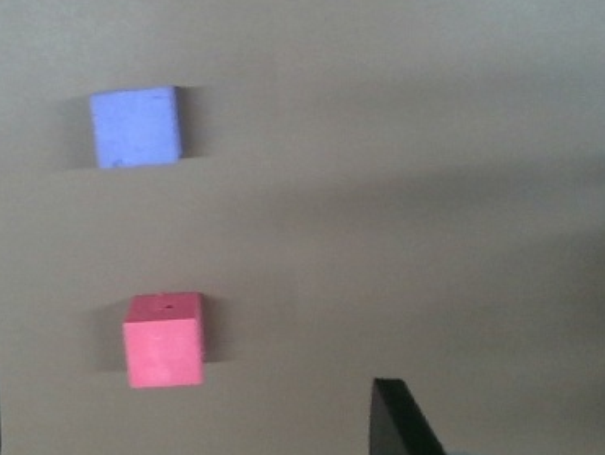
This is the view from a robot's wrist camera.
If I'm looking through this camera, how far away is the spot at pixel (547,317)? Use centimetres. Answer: Approx. 62.5 centimetres.
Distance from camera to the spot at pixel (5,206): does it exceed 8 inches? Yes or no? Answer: Yes.
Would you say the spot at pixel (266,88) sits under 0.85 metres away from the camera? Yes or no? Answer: Yes.
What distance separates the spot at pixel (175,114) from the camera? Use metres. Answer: Approx. 0.488 metres.
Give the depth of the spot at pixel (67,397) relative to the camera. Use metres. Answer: Approx. 0.589 metres.
